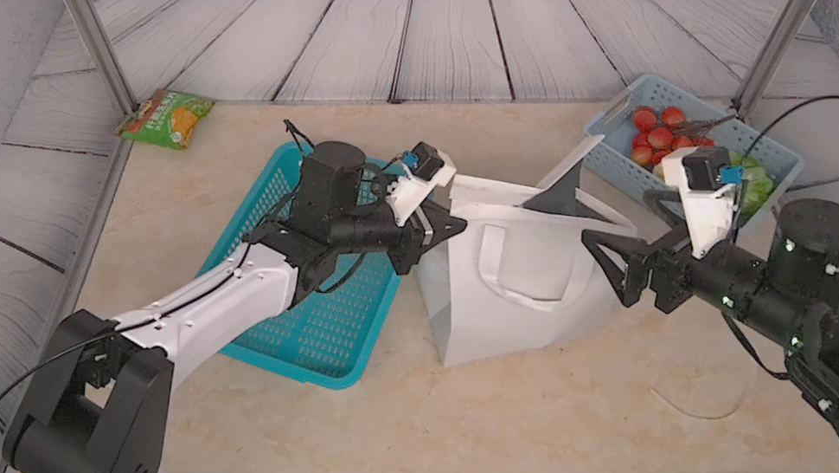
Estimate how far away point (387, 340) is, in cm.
93.3
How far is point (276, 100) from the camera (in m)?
1.27
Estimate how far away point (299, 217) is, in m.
0.69
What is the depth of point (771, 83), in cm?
120.1
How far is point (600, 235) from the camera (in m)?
0.62
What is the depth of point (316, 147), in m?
0.69
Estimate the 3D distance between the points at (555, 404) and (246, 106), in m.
0.76
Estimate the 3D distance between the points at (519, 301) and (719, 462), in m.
0.33
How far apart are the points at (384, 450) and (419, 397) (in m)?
0.08
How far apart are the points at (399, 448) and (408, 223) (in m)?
0.32
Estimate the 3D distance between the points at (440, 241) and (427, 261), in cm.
14.4
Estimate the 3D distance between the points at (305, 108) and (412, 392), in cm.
58.2
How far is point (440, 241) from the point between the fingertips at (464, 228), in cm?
3.8
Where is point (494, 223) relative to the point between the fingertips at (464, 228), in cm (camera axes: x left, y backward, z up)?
-3.8, -0.9, 0.4
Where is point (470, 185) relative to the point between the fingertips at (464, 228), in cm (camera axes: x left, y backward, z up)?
-0.2, 3.8, 5.4
